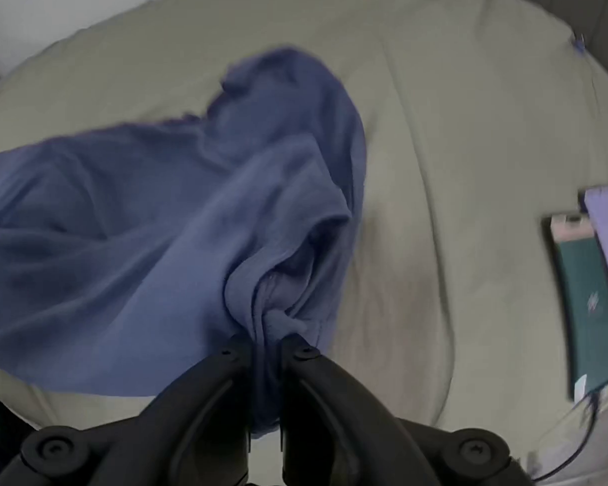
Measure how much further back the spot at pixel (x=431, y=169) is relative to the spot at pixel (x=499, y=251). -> 3.5 centimeters
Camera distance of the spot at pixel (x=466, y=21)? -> 34.7 centimeters
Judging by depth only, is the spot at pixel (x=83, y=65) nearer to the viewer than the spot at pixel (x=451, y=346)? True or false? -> false
